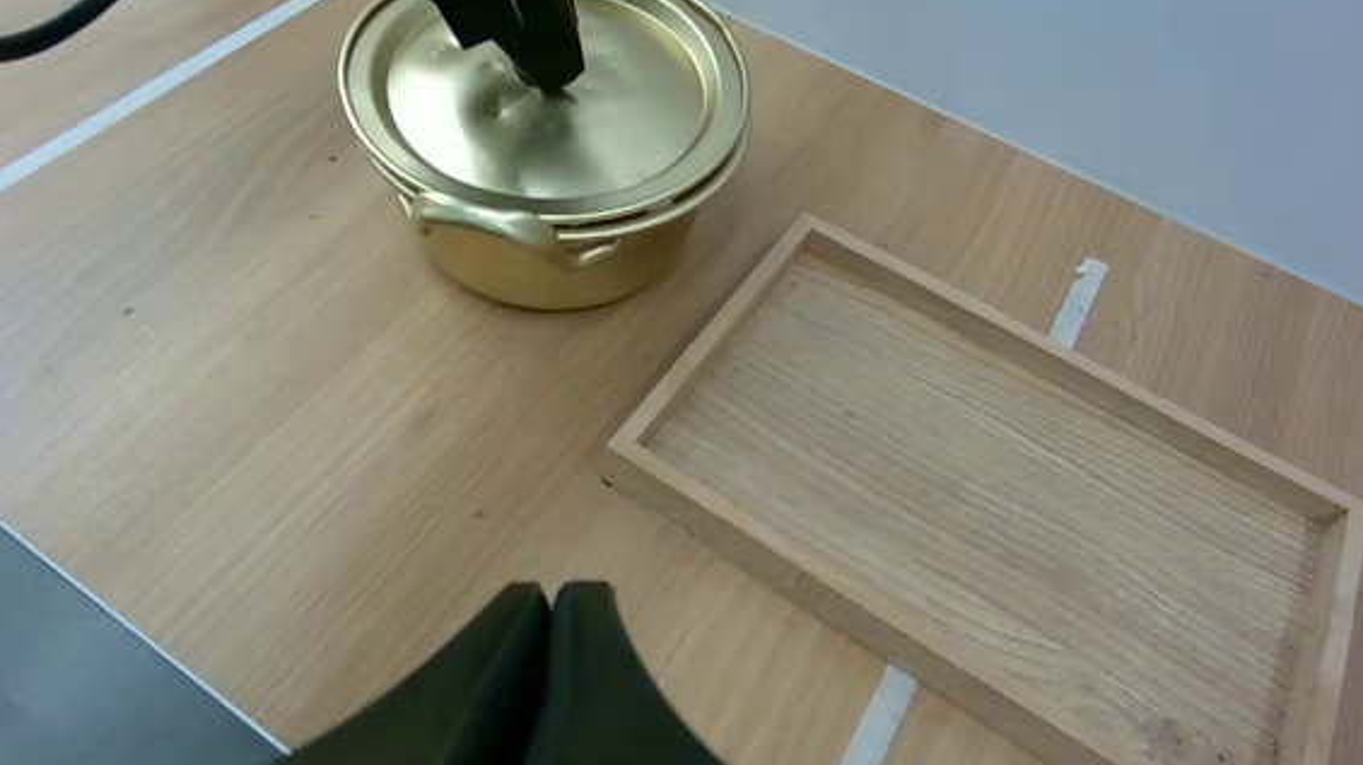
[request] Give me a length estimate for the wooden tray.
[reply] 25.9 centimeters.
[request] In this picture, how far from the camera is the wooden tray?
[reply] 35.2 centimeters.
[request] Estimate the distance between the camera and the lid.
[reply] 37.7 centimeters.
